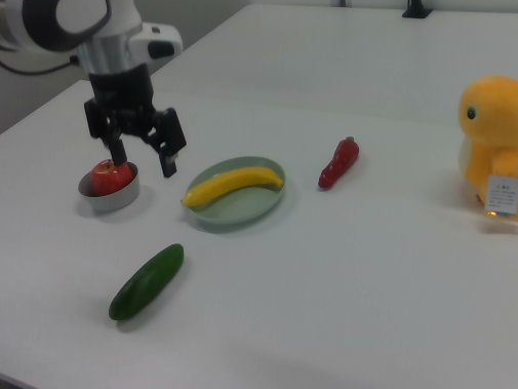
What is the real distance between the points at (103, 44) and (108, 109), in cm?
9.5
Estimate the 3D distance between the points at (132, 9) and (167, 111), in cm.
13.8
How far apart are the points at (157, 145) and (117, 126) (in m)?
0.065
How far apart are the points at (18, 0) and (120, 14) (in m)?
0.132
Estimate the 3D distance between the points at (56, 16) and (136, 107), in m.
0.192
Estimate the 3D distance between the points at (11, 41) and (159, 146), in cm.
23.5
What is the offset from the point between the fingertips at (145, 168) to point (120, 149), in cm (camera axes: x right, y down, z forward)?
-3.9, -2.8, 0.9
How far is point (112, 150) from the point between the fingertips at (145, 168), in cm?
5.4
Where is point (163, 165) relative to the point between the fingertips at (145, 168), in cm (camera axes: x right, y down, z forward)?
3.7, -0.6, -3.9
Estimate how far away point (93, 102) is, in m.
0.877
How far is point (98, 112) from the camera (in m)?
0.880
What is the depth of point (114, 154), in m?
0.906
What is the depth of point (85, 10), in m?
0.692
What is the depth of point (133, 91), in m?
0.812
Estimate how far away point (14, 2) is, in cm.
65.2
